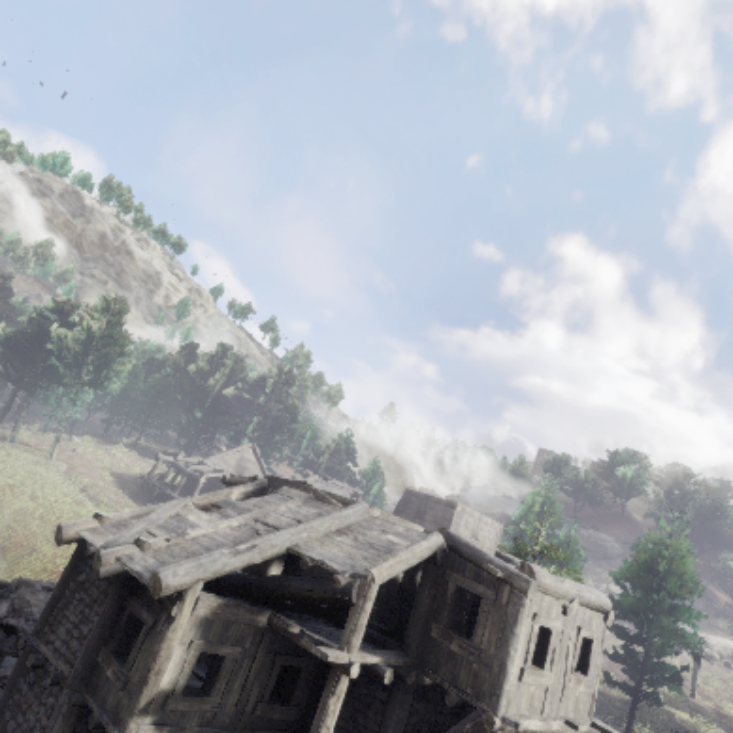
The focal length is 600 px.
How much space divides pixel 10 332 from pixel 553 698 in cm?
4779

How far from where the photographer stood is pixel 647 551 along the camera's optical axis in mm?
31540

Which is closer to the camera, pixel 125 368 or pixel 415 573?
pixel 415 573

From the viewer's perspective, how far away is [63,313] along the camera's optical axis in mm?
48818

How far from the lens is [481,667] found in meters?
12.6

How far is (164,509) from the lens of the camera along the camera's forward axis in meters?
16.0

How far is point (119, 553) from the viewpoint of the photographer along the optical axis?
13202 millimetres

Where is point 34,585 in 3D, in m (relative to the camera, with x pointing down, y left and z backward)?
(8.83, 13.30, -23.08)

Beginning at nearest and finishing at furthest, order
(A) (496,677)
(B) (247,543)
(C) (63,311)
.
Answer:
(A) (496,677) < (B) (247,543) < (C) (63,311)

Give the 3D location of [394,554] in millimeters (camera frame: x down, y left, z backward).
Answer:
(4188, -586, -13111)

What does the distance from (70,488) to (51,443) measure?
2232 centimetres

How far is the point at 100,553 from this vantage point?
13.0 metres

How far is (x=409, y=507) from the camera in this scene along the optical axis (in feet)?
124

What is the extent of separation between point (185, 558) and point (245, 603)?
1.69 metres

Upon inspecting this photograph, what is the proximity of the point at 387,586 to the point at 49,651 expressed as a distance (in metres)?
10.4

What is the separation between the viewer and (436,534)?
1414 cm

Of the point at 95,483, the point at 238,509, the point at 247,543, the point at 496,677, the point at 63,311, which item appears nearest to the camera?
the point at 496,677

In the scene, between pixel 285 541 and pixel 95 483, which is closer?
pixel 285 541

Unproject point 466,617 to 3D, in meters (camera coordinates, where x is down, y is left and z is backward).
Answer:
(8.61, -3.34, -20.38)

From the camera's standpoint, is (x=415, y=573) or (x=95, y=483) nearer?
(x=415, y=573)

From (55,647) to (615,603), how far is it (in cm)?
2661

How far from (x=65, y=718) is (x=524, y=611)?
33.3 ft

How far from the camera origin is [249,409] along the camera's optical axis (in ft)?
223
